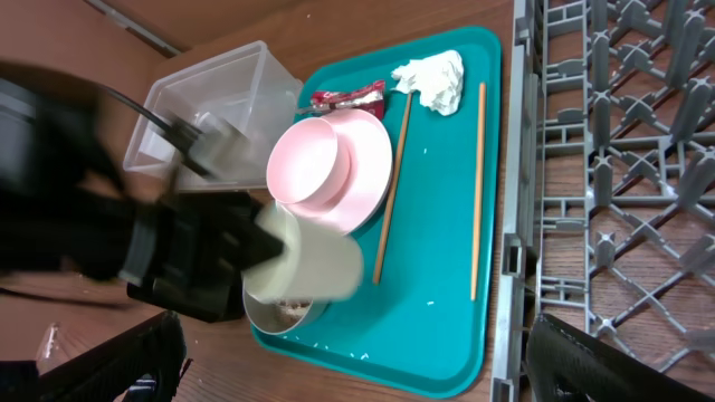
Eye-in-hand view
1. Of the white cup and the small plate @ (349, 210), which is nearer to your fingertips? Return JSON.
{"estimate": "white cup"}
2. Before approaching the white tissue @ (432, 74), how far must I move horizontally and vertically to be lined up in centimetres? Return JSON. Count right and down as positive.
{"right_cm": 8.7, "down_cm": -3.0}
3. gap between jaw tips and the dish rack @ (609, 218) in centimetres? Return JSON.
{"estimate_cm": 30.2}
